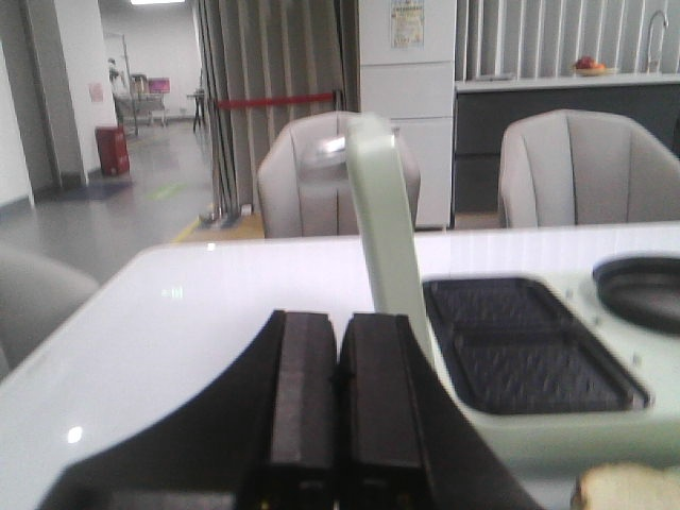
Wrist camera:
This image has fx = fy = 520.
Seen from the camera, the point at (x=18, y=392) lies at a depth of 51 cm.
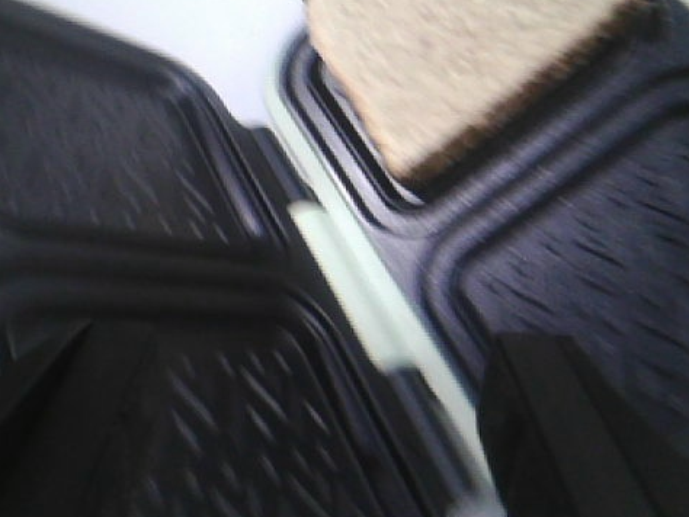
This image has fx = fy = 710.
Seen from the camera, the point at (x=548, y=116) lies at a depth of 27 cm.
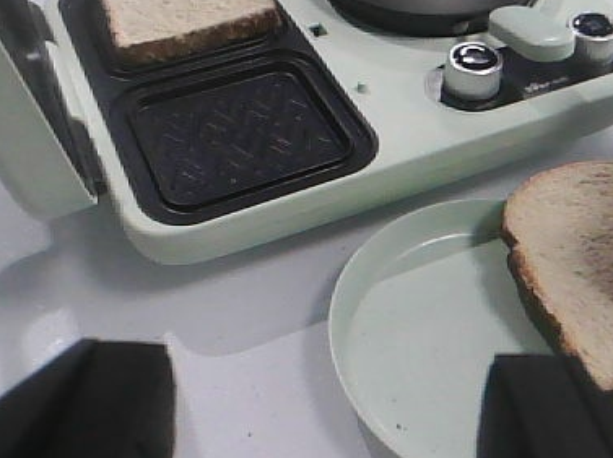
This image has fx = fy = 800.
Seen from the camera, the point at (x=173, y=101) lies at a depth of 48 cm.
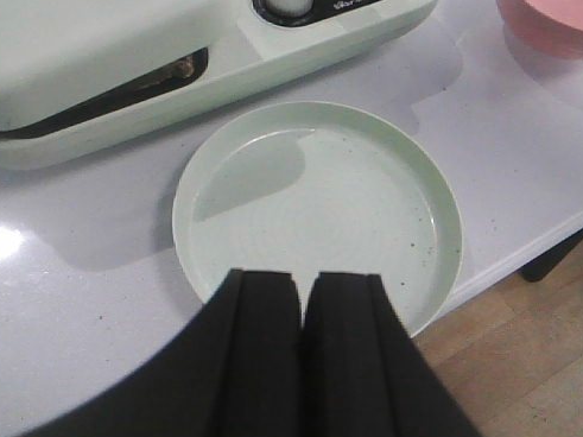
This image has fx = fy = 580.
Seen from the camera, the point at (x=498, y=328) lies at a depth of 123 cm.
